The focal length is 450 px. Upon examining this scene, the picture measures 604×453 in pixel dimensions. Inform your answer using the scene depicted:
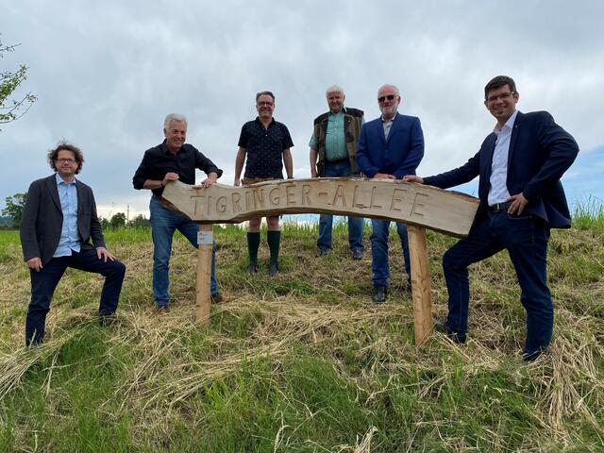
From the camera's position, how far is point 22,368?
3.81 meters

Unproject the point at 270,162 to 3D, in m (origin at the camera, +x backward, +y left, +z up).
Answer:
(-5.64, 0.40, 0.80)

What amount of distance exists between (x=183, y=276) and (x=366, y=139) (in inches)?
125

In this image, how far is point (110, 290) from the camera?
14.9 feet

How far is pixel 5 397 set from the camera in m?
3.57

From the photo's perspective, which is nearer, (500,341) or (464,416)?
(464,416)

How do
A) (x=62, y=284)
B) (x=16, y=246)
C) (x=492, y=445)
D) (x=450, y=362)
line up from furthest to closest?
(x=16, y=246) > (x=62, y=284) > (x=450, y=362) > (x=492, y=445)

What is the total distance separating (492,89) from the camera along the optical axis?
340 cm

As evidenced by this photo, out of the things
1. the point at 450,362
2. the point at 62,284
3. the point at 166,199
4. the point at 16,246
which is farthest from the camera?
the point at 16,246

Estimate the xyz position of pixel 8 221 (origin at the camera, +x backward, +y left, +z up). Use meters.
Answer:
(-43.31, 28.26, 0.50)

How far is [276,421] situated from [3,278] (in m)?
6.76

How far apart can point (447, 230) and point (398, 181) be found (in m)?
0.57

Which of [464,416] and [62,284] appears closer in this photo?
[464,416]

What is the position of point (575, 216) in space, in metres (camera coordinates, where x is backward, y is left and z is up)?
(-6.82, -4.14, 0.15)

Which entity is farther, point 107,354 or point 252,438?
point 107,354

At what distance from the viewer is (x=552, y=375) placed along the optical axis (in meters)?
3.24

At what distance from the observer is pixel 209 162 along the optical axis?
5156 millimetres

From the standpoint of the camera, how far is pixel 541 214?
3.17 meters

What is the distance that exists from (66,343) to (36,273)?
70cm

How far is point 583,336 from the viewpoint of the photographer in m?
3.73

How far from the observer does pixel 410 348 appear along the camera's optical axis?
12.2 ft

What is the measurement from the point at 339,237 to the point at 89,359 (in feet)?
13.8

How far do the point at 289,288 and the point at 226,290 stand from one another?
80 cm
